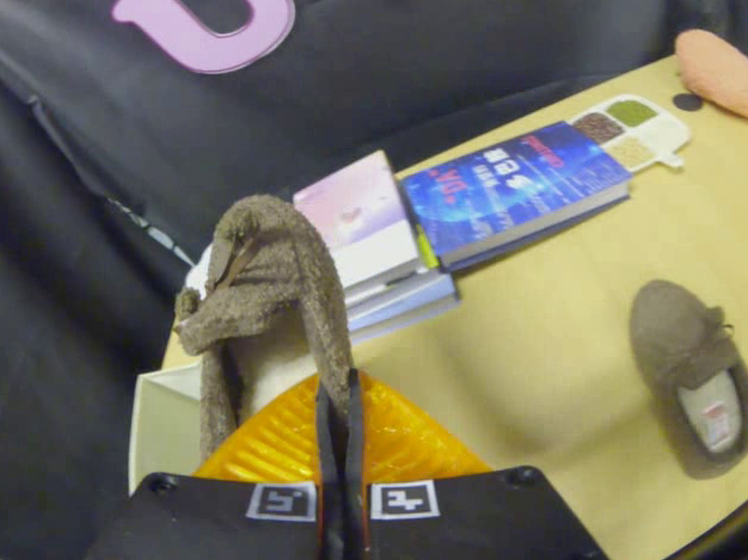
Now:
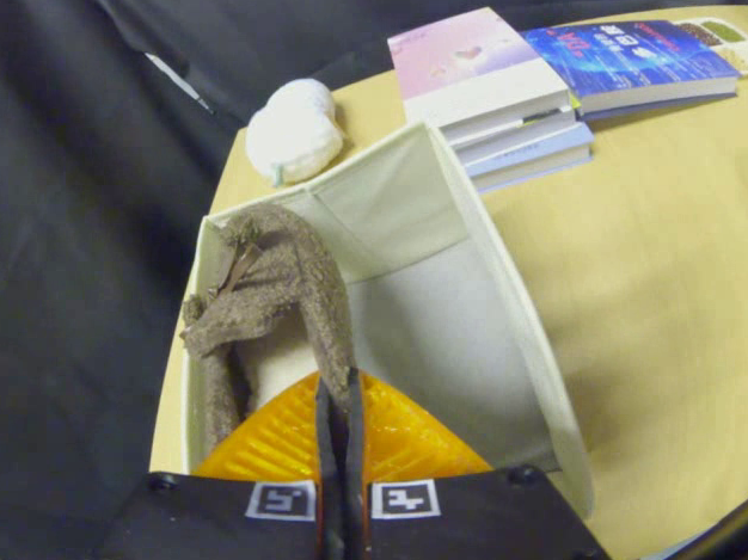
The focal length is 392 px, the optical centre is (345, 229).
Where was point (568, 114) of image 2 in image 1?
[428, 272]
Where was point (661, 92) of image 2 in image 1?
[528, 228]
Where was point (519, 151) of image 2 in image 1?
[386, 308]
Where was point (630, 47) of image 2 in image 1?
[507, 176]
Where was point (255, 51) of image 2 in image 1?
[197, 194]
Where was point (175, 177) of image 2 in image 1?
[142, 312]
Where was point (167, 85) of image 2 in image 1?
[128, 225]
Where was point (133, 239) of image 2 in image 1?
[108, 363]
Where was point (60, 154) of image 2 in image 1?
[40, 294]
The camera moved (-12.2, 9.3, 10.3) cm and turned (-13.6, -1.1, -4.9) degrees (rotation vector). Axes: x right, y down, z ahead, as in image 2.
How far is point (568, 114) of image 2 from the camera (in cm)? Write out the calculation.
In image 1: (428, 272)
Lens distortion: too large to triangulate
Estimated depth ~ 32.8 cm
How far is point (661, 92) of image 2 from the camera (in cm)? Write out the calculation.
In image 1: (528, 228)
Lens distortion: too large to triangulate
Estimated depth ~ 30.2 cm
